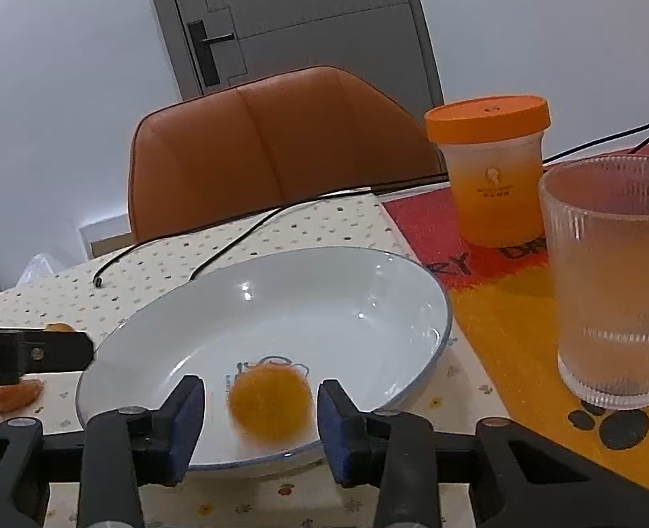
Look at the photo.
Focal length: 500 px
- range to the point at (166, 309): 33.3 centimeters.
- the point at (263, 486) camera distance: 21.3 centimeters.
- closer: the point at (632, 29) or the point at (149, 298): The point at (149, 298).
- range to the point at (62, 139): 163.4 centimeters.
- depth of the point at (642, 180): 21.9 centimeters.
